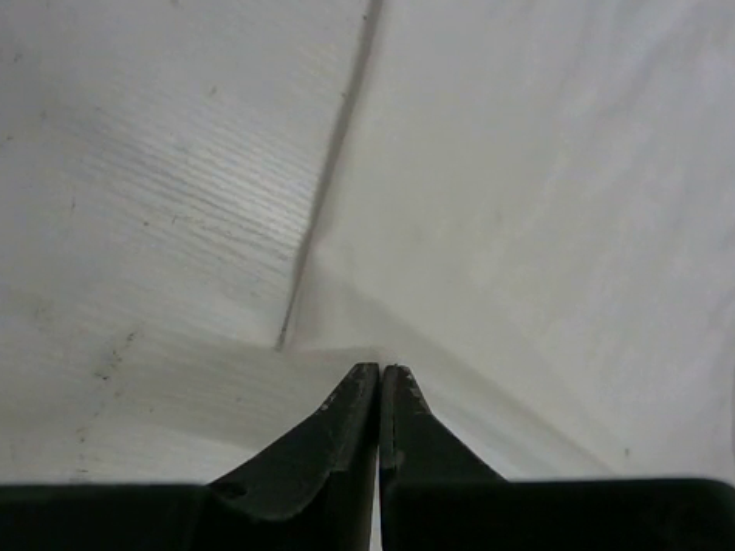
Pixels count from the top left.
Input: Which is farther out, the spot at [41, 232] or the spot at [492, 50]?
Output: spot at [492, 50]
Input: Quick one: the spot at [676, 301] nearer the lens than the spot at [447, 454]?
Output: no
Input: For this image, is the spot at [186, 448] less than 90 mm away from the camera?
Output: no
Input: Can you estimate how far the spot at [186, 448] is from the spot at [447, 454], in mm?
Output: 129
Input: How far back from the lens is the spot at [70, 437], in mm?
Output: 172
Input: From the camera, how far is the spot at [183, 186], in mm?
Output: 187
